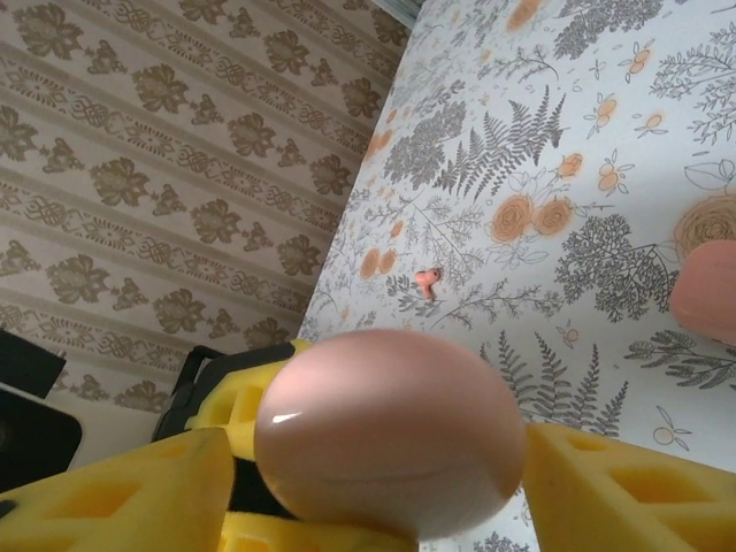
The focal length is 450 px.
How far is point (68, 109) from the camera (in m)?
0.573
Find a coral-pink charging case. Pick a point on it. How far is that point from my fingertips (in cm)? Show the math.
Where the fingertips would meet: at (377, 446), depth ≈ 9.3 cm
Coral-pink charging case: at (704, 293), depth ≈ 19.7 cm
Ahead = object depth - fingertip depth = 19.7 - 9.3 = 10.4 cm
Right of the fingertips ≈ 14.6 cm
Down from the fingertips ≈ -2.8 cm
Total distance = √(ahead² + right² + down²) = √(10.4² + 14.6² + (-2.8)²) = 18.1 cm
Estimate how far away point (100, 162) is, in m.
0.594
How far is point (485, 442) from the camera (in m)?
0.075
